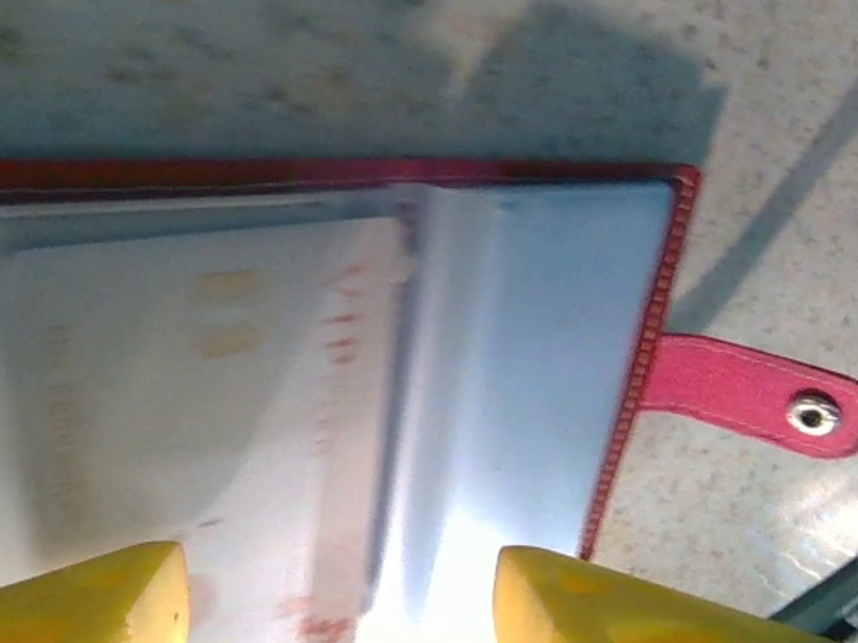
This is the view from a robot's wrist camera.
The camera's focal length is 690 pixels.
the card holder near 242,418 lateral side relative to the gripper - left
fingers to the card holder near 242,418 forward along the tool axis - 1.1 cm
